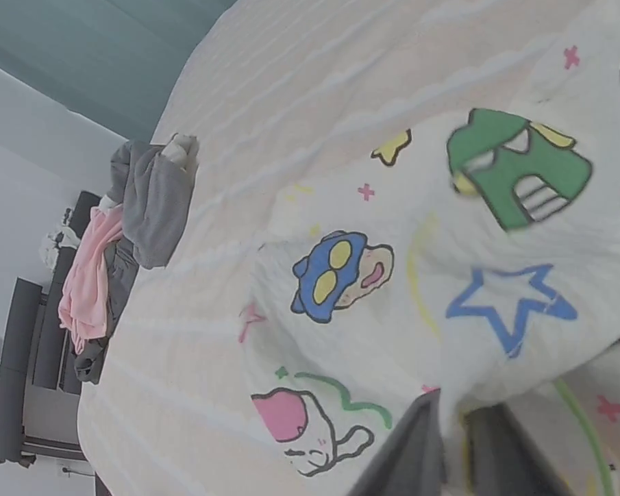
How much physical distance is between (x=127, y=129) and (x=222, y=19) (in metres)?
1.50

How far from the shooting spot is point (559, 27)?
14.9cm

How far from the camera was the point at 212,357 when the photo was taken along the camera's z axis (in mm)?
349

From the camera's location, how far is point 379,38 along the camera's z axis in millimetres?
295

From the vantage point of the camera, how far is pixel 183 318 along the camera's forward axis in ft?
1.44

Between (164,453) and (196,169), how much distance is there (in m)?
0.41

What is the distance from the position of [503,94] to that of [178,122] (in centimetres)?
92.2

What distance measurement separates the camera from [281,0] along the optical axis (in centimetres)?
67.4

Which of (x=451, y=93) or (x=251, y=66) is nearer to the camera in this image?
(x=451, y=93)

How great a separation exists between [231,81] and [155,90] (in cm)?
169.7

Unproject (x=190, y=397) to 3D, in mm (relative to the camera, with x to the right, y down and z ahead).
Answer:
(-129, 151, 369)

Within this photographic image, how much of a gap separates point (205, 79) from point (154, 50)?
1204 millimetres

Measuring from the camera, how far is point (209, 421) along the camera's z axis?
326 millimetres

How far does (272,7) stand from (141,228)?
53.1 centimetres

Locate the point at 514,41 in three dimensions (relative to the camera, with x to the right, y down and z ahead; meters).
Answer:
(0.120, -0.132, 0.175)

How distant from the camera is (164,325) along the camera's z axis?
48.7cm

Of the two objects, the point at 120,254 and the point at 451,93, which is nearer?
the point at 451,93

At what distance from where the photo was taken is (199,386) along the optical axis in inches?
14.14

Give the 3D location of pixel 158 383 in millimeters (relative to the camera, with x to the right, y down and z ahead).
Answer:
(-198, 167, 454)

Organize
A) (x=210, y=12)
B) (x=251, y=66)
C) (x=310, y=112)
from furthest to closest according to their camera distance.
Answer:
1. (x=210, y=12)
2. (x=251, y=66)
3. (x=310, y=112)

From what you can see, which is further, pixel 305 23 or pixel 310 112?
pixel 305 23

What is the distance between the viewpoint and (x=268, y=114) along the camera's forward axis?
1.422 feet

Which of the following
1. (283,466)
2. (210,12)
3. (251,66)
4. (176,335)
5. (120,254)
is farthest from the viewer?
(210,12)
